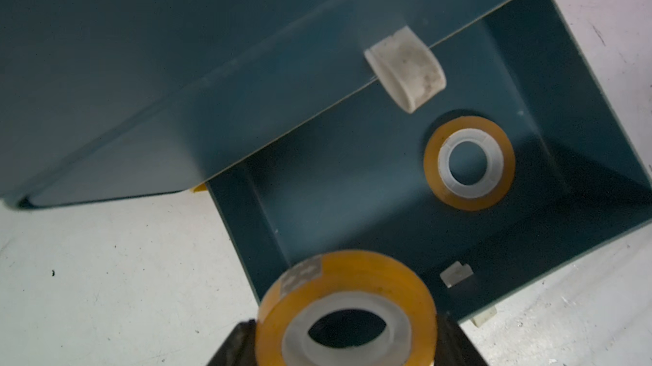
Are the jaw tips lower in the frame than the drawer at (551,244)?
yes
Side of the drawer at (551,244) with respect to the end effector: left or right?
right
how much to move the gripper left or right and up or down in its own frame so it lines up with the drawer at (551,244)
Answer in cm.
11.0 centimeters right / 2.8 centimeters down
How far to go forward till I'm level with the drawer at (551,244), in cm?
6.6 centimeters
